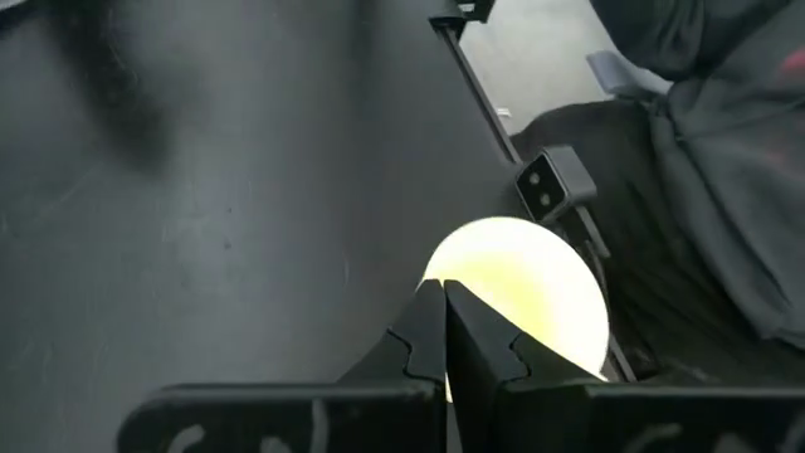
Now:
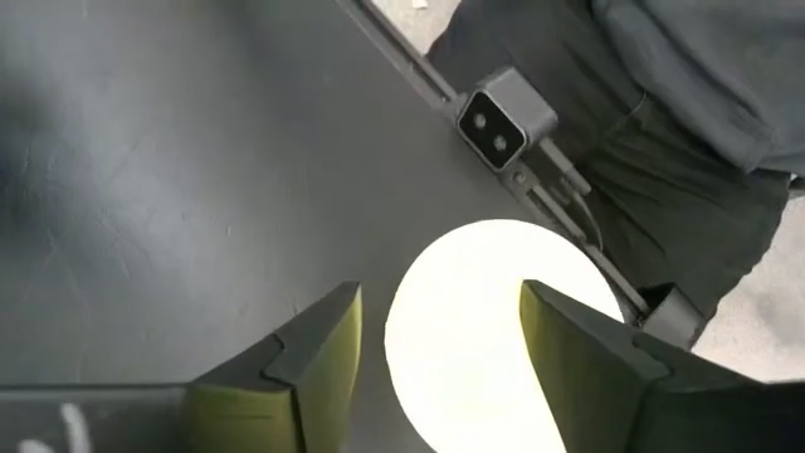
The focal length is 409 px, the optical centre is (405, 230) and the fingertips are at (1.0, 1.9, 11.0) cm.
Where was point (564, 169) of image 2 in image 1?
[591, 233]
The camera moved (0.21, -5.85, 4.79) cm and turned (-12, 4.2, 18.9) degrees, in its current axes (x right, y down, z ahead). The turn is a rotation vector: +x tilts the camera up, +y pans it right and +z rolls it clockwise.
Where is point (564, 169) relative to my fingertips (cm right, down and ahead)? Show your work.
Same point in image 1: (591, 233)
Lens distortion: small
With the camera's turn undone = (591, 233) rotated by (12, -4.2, -18.9) degrees = (539, 92)
Disparity in y = 92 − 169 = -77 px
Pixels from centre = 92 − 230 = -138 px
Depth = (focal length × move down − pixels from centre × move ahead) / disparity = (409 × (-5.85) − (-138) × 4.79) / (-77) = (-2392.65 − (-661.02)) / (-77) = -1731.63 / (-77) = 22.5 cm
Right of the camera = (x − centre x) × depth / focal length = (564 − 405) × 22.5 / 409 = 8.7 cm
Down from the camera = (y − centre y) × depth / focal length = (169 − 230) × 22.5 / 409 = -3.4 cm
Offset = (right, down, depth) − fingertips = (8.7, -3.4, 22.5) − (1.0, 1.9, 11.0) = (7.7, -5.3, 11.5) cm
Between the fingers? no
